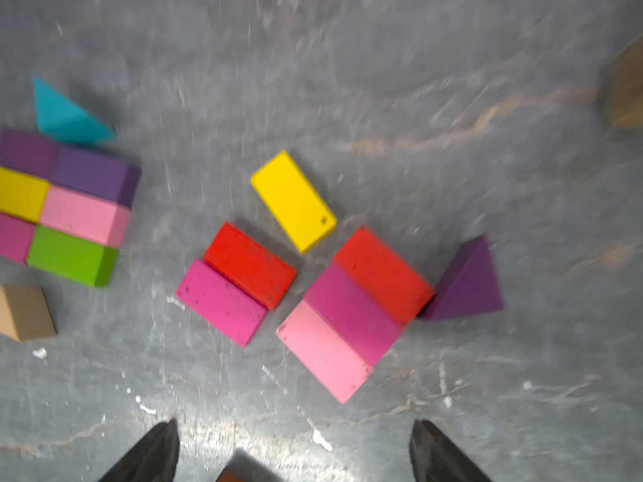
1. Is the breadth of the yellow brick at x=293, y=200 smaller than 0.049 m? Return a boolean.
true
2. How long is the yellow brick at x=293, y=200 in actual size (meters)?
0.062 m
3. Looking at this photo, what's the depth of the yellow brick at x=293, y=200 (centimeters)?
20.1 cm
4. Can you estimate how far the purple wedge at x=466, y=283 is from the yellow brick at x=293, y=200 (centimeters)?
11.5 cm
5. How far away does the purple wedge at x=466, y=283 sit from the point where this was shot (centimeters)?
17.0 cm
